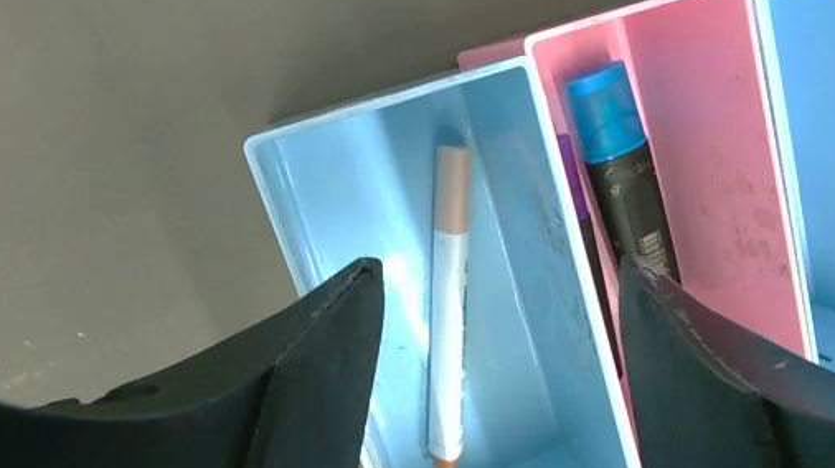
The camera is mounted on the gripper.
my fingertips and the white pen at [449, 224]: how far apart?
0.083 m
